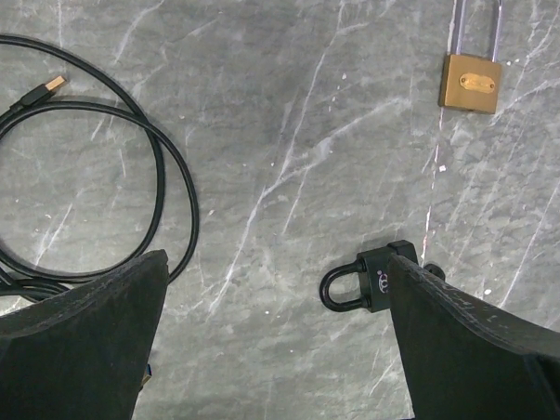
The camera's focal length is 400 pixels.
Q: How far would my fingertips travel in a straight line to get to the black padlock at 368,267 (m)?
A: about 0.21 m
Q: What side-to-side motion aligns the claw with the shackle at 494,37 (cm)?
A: right by 19 cm
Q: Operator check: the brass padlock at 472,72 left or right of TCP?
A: right
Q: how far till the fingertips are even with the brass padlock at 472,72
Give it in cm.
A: about 24 cm
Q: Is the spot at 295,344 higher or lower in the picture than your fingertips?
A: lower
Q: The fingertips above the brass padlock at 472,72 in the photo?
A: no
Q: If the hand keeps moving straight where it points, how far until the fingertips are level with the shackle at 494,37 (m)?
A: about 0.28 m
